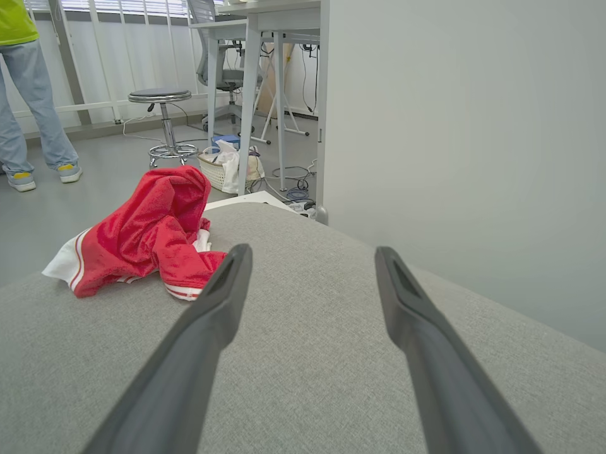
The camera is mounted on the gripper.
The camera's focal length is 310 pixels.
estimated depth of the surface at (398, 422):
239 mm
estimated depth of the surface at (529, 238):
506 mm
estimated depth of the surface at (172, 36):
2748 mm
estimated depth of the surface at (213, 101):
1842 mm
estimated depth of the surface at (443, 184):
587 mm
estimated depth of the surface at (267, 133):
2623 mm
